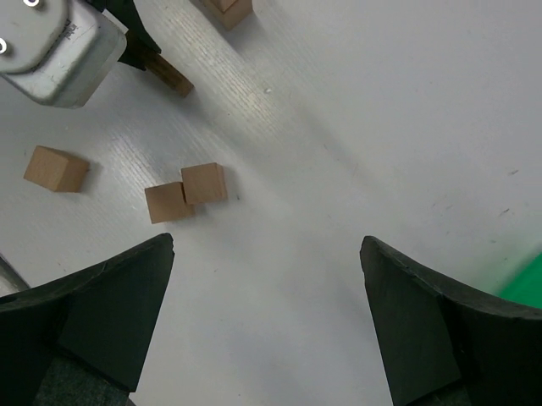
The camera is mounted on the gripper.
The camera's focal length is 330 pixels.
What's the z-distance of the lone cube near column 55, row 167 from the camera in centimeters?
27 centimetres

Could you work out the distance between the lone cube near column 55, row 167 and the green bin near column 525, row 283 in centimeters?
39 centimetres

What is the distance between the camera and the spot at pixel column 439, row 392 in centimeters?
8 centimetres

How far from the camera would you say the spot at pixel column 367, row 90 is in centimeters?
30 centimetres

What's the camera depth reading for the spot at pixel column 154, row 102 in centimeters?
30 centimetres

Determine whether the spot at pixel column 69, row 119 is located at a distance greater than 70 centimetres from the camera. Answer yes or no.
No

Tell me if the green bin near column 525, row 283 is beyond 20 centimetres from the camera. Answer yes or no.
Yes

